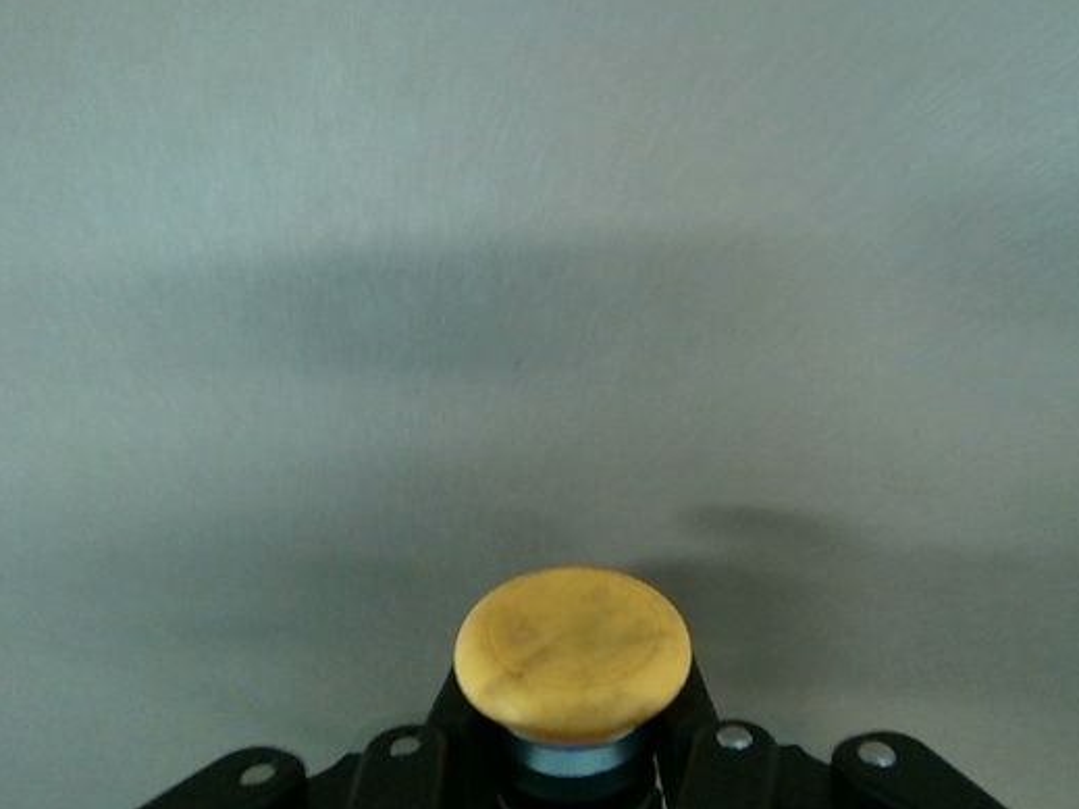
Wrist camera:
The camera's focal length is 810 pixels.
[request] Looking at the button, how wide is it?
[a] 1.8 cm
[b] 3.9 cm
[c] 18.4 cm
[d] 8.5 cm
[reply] b
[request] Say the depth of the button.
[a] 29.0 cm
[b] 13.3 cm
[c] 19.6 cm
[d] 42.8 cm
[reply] b
